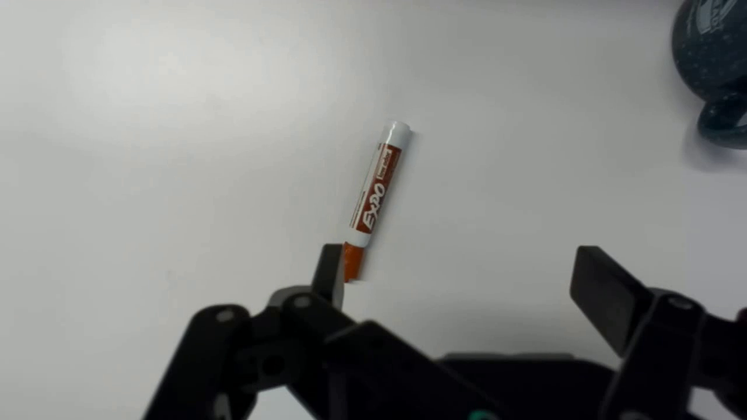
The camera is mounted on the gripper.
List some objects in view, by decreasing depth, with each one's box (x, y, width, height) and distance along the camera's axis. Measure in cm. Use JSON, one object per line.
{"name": "orange expo marker", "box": [344, 121, 67, 161], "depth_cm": 30.7}
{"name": "dark blue mug", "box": [672, 0, 75, 149], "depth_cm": 26.6}

